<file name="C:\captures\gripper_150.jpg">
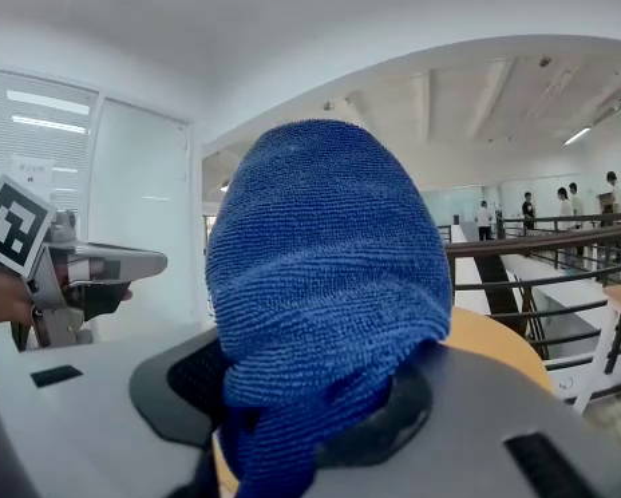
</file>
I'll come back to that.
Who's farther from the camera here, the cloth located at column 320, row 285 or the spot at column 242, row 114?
Farther: the spot at column 242, row 114
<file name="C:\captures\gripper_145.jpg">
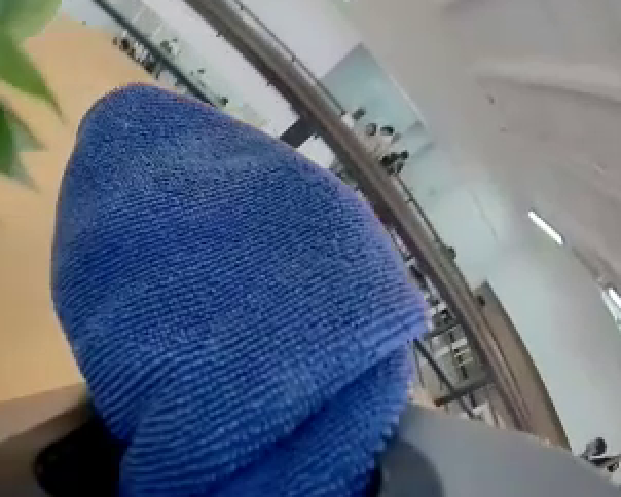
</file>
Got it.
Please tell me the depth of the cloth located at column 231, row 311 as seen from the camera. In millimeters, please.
Close to 64 millimeters.
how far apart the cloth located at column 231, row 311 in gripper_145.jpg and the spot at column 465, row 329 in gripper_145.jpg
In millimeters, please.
About 1290 millimeters.
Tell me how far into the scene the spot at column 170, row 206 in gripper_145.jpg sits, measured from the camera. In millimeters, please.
The depth is 67 millimeters.
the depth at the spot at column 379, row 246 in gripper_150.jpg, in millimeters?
It's roughly 69 millimeters from the lens.
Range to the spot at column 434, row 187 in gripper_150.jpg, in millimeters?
4555 millimeters from the camera.
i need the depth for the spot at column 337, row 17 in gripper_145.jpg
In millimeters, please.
The spot at column 337, row 17 in gripper_145.jpg sits about 4174 millimeters away.
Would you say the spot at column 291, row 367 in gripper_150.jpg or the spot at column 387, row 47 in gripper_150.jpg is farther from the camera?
The spot at column 387, row 47 in gripper_150.jpg is farther.
